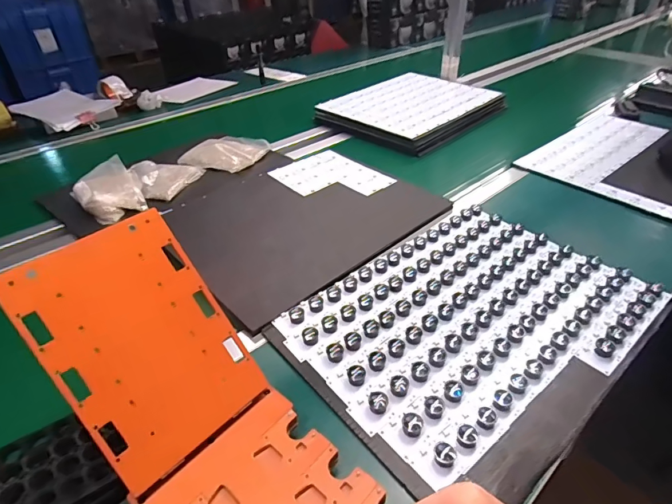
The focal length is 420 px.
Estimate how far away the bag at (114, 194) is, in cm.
87.1
